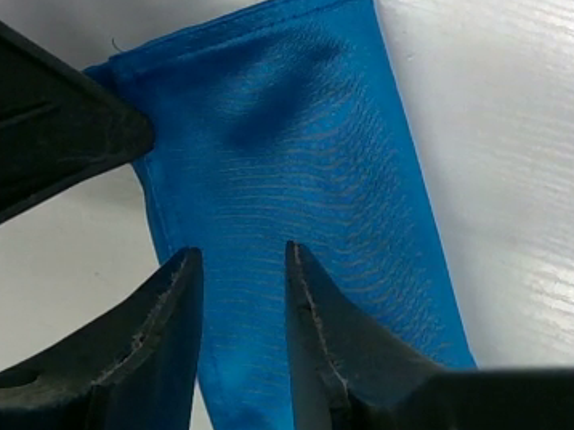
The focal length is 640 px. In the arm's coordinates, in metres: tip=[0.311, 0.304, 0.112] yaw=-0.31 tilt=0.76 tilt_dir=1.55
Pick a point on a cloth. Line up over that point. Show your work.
Cloth: at (270, 101)
Where the gripper would land: (302, 206)
Gap right in the image ≈ -0.010 m
Gap up in the image ≈ 0.035 m
Image right, in the arm's axes = (cos(yaw), sin(yaw)) = (cos(-0.31), sin(-0.31)) = (0.952, -0.305)
Image up, in the arm's axes = (-sin(yaw), cos(yaw)) = (0.305, 0.952)
Move = gap right × image right + gap up × image up = -0.010 × (0.952, -0.305) + 0.035 × (0.305, 0.952) = (0.001, 0.036) m
Target = tip + move = (0.311, 0.304) + (0.001, 0.036) = (0.312, 0.340) m
Length of the move = √(0.001² + 0.036²) = 0.036 m
Lined up to begin with (within 0.02 m)? 0.036 ≥ 0.02, so no
